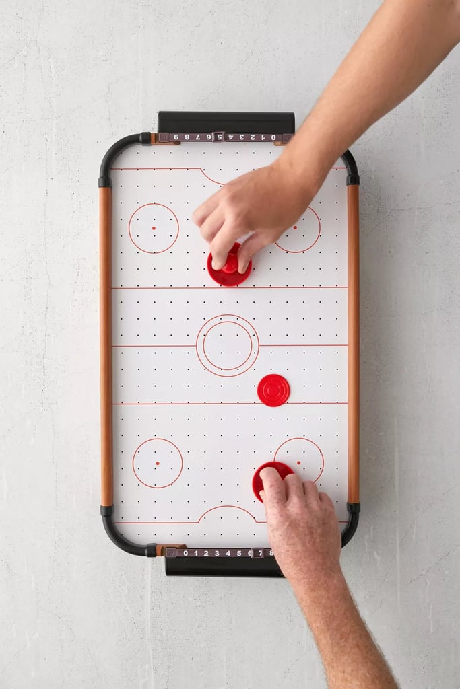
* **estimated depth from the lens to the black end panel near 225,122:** 98.9 centimeters.
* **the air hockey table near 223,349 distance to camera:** 99.9 centimeters.
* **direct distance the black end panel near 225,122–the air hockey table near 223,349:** 26.9 centimeters.
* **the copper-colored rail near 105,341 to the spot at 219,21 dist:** 43.1 centimeters.
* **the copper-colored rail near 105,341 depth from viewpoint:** 98.8 centimeters.
